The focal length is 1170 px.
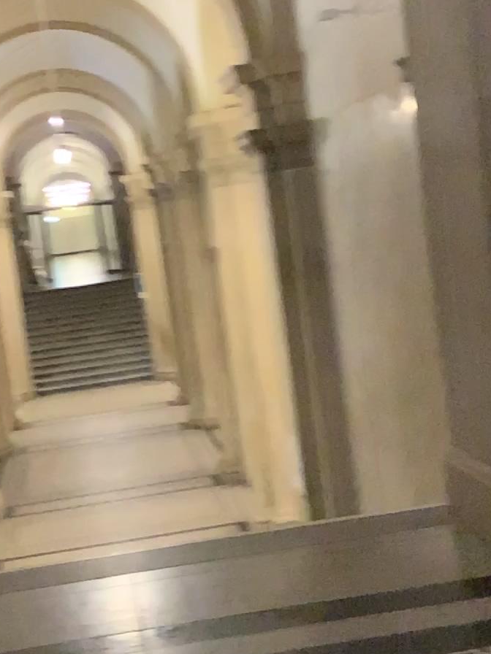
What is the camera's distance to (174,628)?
4120 millimetres

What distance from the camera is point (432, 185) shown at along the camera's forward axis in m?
4.56

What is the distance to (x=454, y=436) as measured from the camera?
4.87 m

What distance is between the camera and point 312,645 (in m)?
3.84

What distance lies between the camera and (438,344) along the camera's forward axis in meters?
4.85
